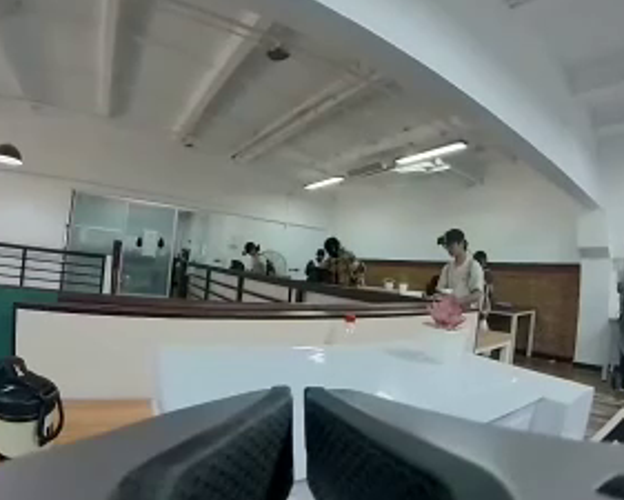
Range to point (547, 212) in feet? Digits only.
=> 13.9
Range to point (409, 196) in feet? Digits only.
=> 18.4
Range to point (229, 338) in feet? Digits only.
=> 2.9
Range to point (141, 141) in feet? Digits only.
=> 17.0
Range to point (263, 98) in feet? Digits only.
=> 14.7
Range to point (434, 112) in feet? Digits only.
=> 13.8
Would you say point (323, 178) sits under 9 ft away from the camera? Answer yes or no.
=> No.
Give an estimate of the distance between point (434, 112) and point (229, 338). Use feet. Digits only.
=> 14.3
